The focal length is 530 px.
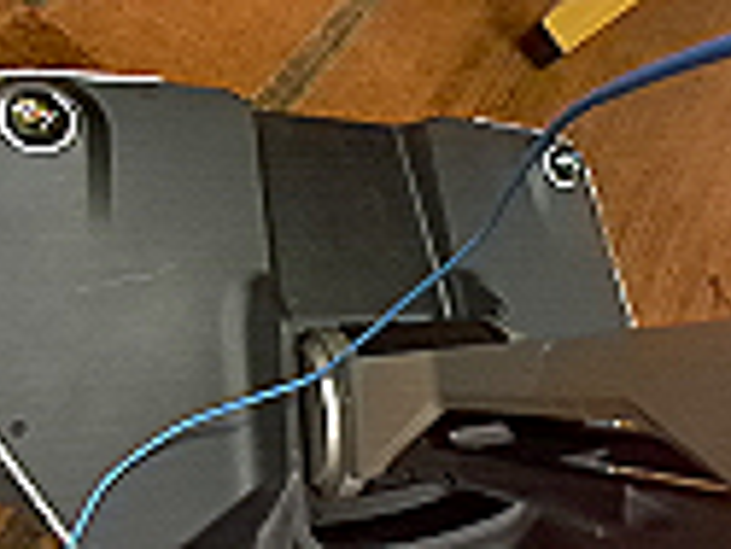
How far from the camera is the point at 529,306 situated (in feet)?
1.86

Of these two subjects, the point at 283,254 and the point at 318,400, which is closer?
the point at 318,400

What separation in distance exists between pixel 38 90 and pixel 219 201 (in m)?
0.15

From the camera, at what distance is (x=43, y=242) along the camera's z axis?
15.69 inches

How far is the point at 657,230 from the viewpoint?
1.12 metres

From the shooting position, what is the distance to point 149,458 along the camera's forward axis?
0.38 meters

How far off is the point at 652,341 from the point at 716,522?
0.06 metres

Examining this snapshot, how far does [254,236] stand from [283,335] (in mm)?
101

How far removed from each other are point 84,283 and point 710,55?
403 millimetres

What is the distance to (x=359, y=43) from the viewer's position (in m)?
0.92

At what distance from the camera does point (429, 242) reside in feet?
1.87

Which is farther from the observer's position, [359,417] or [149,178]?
[149,178]

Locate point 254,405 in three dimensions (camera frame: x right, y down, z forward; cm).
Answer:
(-8.4, 10.0, 40.5)

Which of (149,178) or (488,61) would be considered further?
(488,61)

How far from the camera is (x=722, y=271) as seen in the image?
3.878 ft

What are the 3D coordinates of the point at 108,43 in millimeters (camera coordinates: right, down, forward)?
(-354, -318, 735)

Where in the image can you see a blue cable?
(383, 318)

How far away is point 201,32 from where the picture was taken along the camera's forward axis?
0.80 m
